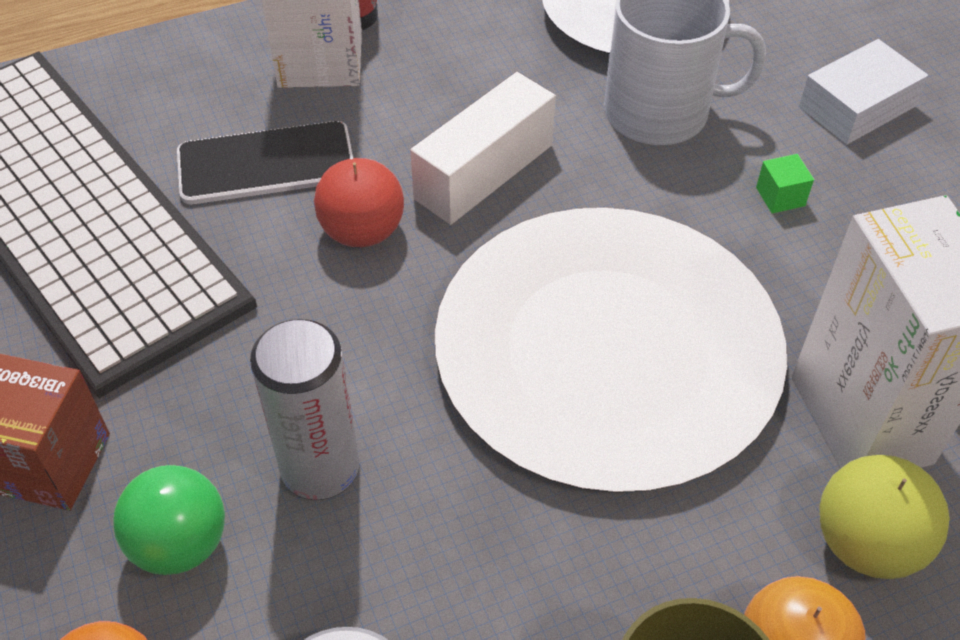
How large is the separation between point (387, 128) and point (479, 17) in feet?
0.549

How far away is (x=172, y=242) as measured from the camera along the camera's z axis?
870 mm

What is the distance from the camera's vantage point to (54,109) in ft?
3.155

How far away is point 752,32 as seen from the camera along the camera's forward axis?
909 millimetres

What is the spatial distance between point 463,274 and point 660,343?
0.153 m

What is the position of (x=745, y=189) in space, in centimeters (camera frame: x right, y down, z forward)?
(21.5, -10.6, 92.8)

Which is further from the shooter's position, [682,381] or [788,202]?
[788,202]

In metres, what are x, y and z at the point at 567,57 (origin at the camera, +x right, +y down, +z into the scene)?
(0.078, -0.235, 1.027)

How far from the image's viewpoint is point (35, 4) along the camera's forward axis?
2.166m

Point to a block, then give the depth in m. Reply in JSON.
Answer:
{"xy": [862, 91], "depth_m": 0.948}

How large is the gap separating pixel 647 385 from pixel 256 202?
0.347m

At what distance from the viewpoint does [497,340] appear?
32.57 inches

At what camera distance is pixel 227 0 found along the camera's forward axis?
217.4cm

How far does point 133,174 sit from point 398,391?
29.4 cm

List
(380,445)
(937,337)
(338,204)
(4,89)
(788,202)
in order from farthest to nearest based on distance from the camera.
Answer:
1. (4,89)
2. (788,202)
3. (338,204)
4. (380,445)
5. (937,337)

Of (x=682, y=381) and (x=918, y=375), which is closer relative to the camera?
(x=918, y=375)

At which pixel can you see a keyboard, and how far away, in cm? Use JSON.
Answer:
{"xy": [99, 237], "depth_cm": 87.6}

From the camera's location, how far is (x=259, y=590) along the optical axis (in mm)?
718

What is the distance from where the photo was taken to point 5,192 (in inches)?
35.51
